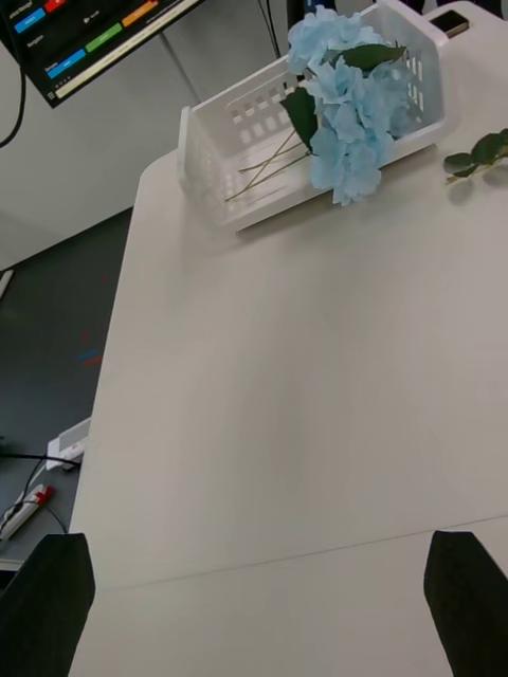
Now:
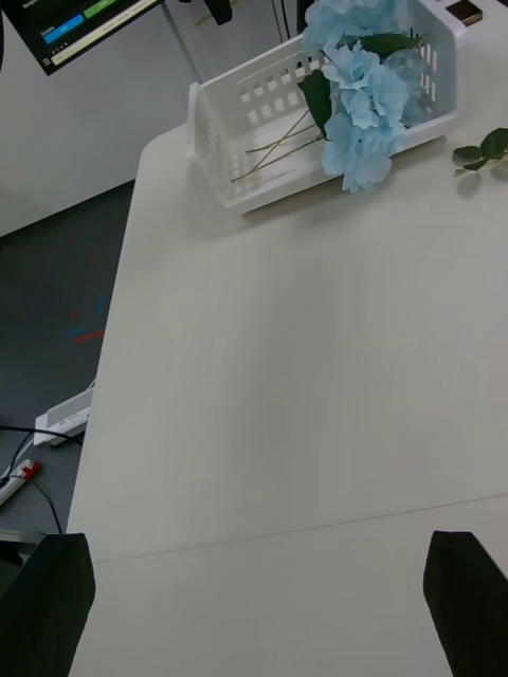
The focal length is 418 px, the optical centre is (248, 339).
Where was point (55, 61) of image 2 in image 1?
[59, 95]
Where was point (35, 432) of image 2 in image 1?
[46, 458]
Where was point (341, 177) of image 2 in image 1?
[331, 191]
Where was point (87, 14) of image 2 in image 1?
[88, 48]
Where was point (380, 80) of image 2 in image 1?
[364, 94]
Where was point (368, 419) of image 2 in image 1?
[364, 437]
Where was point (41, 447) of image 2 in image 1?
[54, 472]
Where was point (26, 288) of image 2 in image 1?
[38, 313]
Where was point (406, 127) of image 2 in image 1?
[395, 138]
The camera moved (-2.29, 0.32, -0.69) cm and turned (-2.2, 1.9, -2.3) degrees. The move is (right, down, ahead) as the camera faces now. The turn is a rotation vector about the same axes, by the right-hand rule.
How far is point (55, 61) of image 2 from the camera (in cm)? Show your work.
Same point in image 1: (59, 95)
Lens distortion: small
With the camera's turn undone = (59, 95) rotated by (2.2, -1.9, 2.3) degrees = (48, 61)
Parallax in x = 48 − 55 = -7 px, too small to triangulate
Depth by eye ≈ 159.3 cm
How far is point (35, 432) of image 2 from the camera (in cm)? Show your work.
Same point in image 1: (46, 458)
Lens distortion: small
With the camera's turn undone = (46, 458) rotated by (2.2, -1.9, 2.3) degrees = (26, 434)
Parallax in x = 26 − 35 = -9 px, too small to triangulate
Depth by eye ≈ 162.0 cm
